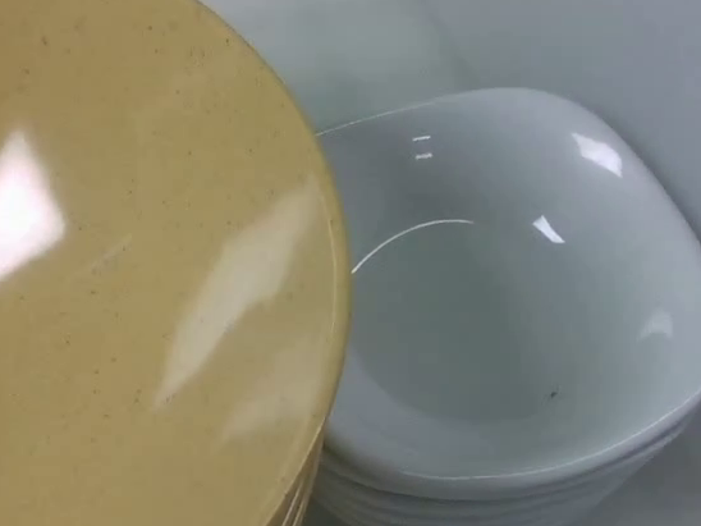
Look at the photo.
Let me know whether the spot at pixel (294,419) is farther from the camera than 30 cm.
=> No.
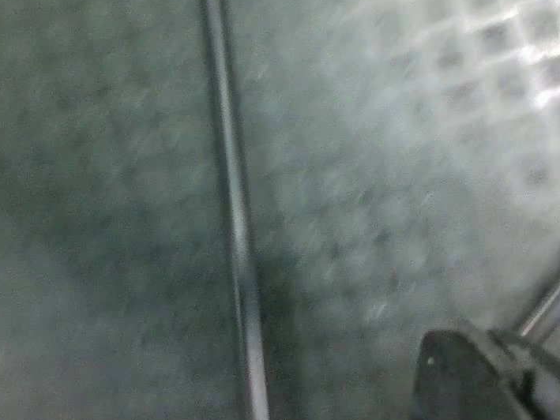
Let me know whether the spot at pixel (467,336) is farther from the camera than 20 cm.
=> No.
